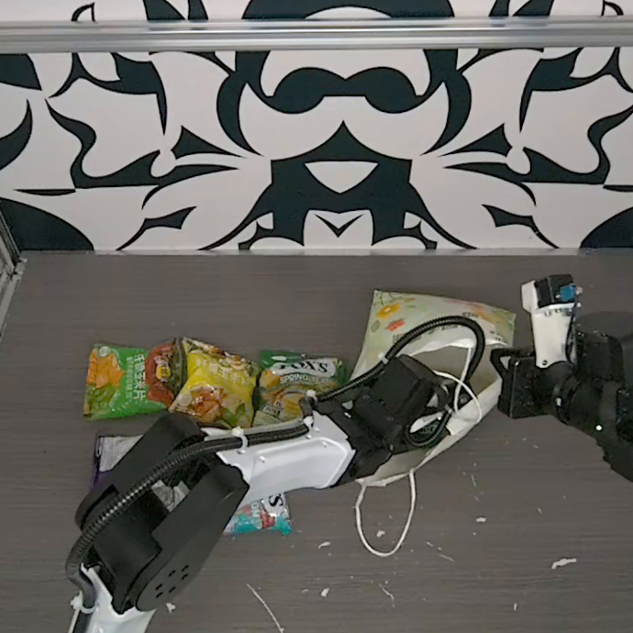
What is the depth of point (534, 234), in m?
1.26
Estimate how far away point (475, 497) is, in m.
0.94
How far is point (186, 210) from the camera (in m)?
1.21
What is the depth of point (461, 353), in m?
0.79
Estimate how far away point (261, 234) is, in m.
1.25
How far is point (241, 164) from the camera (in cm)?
114.3
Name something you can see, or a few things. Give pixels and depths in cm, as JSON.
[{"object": "green red snack bag", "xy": [122, 382], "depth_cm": 102.1}]
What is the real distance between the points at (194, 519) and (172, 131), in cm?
74.6
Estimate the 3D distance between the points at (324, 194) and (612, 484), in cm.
72.7
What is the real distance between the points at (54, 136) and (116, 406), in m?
0.44
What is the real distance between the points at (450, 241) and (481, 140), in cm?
21.4
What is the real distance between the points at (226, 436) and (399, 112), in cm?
69.2
